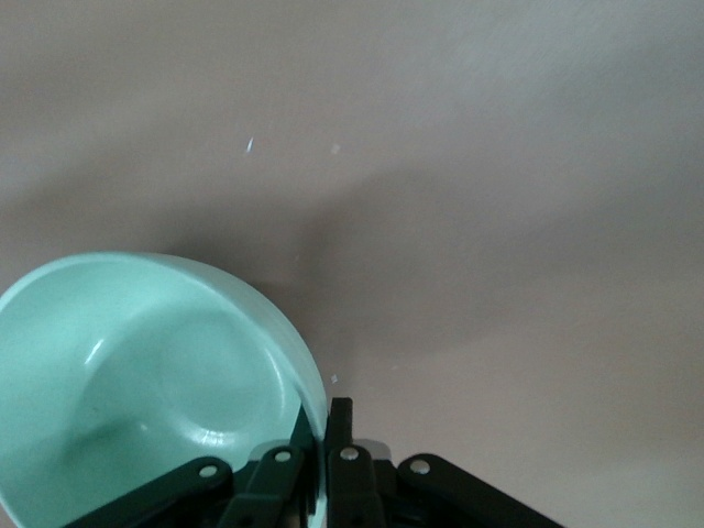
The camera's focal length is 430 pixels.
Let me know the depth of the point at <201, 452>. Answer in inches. Approximately 8.1in.
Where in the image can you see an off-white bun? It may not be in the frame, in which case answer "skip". skip
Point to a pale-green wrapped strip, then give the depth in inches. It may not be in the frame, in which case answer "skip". skip
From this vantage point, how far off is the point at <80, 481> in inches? The depth is 7.0in.
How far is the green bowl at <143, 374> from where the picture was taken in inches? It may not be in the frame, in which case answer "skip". 8.0in, roughly.
